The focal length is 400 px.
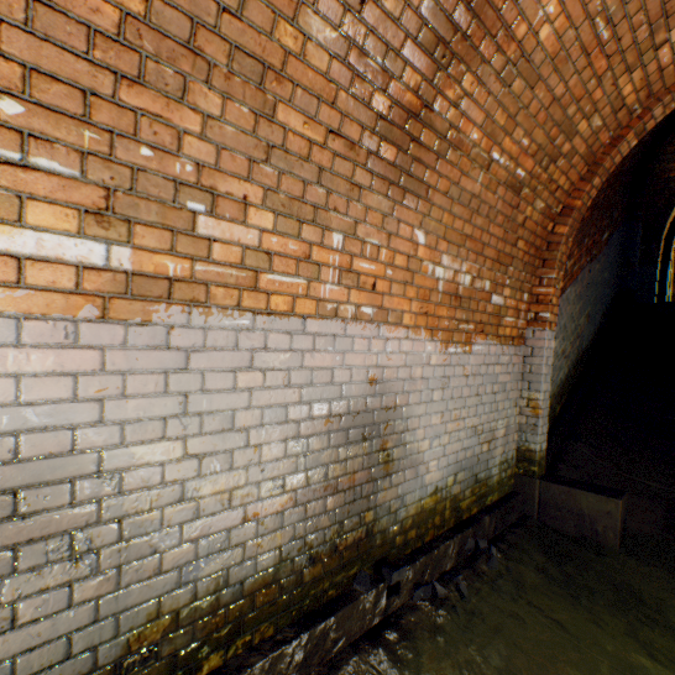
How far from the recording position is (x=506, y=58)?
2.56 meters

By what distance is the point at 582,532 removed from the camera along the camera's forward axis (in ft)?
12.5

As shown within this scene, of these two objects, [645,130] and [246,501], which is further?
[645,130]

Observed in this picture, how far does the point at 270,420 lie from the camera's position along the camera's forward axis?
1927 millimetres

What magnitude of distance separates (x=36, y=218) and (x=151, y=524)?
117cm

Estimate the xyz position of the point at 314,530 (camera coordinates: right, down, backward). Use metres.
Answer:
(-0.13, 1.09, -2.16)

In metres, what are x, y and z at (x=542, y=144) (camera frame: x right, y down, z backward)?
(1.65, -1.55, -3.32)

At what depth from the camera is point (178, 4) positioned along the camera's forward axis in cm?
142

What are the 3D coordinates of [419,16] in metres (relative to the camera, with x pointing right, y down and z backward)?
(0.41, -1.59, -2.07)

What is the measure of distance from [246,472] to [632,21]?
3822 millimetres

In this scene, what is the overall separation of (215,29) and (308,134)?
1.79 feet

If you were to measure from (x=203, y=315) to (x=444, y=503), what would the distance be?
2.58 metres

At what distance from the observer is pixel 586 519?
12.4 ft

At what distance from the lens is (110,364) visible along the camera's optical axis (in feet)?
4.61

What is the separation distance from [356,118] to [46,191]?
1.48 meters

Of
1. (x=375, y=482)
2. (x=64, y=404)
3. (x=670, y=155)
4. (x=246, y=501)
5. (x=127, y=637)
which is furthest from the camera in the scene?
(x=670, y=155)

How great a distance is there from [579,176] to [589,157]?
0.17 metres

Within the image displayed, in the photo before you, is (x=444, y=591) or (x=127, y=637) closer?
(x=127, y=637)

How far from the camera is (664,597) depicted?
3396mm

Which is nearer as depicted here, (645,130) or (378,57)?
(378,57)

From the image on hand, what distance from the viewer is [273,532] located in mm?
1960

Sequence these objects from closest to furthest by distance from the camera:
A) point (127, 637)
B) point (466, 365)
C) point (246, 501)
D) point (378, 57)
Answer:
1. point (127, 637)
2. point (246, 501)
3. point (378, 57)
4. point (466, 365)

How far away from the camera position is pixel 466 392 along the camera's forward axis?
341 cm
